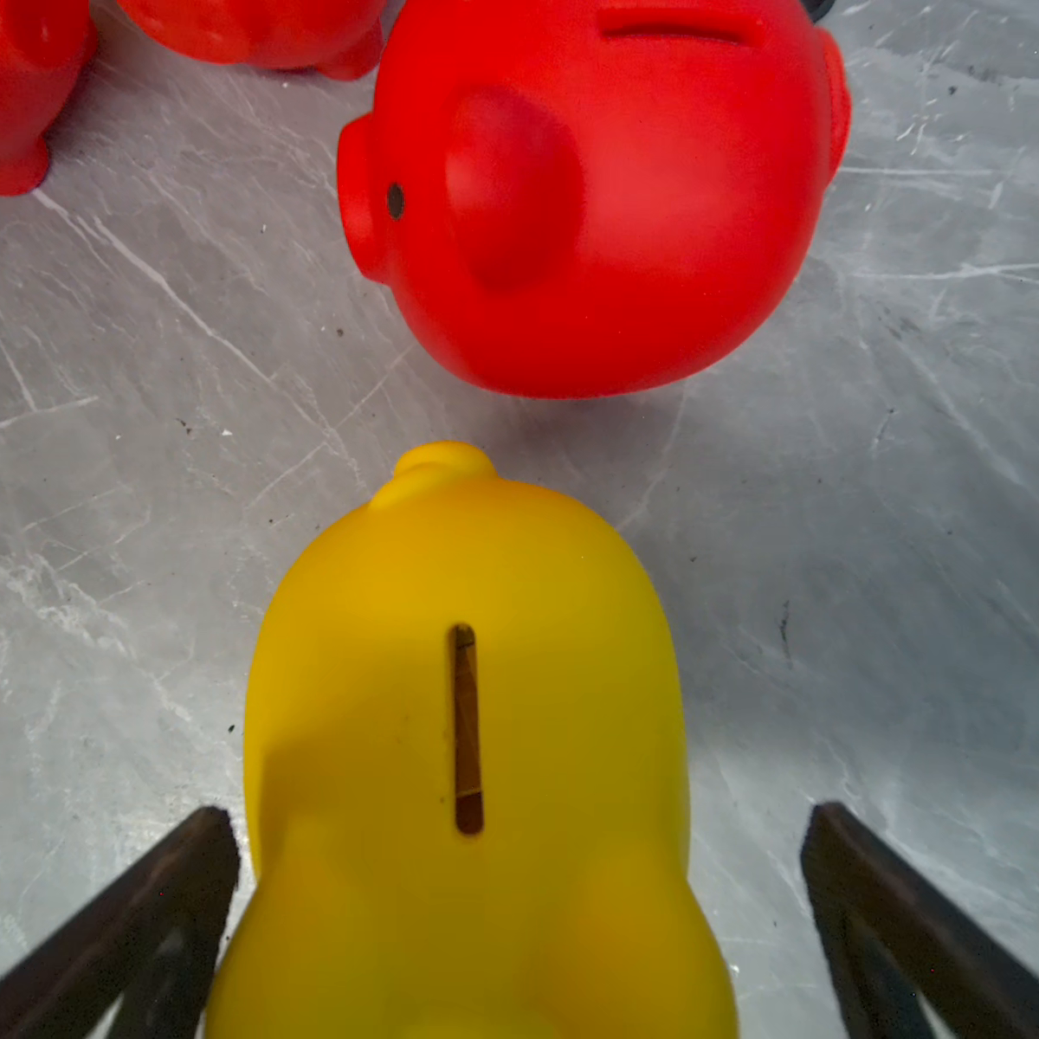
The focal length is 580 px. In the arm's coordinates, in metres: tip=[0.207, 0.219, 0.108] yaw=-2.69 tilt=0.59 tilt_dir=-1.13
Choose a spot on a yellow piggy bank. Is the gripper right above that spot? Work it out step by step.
Yellow piggy bank: pixel (463, 686)
Going straight down, the gripper lands at: (525, 840)
Offset right in the picture ≈ -0.011 m
Offset up in the picture ≈ 0.023 m
Picture right, in the arm's axes = (cos(yaw), sin(yaw)) = (cos(-2.69), sin(-2.69)) = (-0.900, -0.436)
Picture up, in the arm's axes = (-sin(yaw), cos(yaw)) = (0.436, -0.900)
Move = offset right · picture right + offset up · picture up = -0.011 · (-0.900, -0.436) + 0.023 · (0.436, -0.900) = (0.020, -0.016) m
Goal = tip + move = (0.207, 0.219) + (0.020, -0.016) = (0.227, 0.203) m
Length of the move = √(0.020² + (-0.016)²) = 0.026 m
Lined up (within 0.02 m)? 0.026 ≥ 0.02, so no
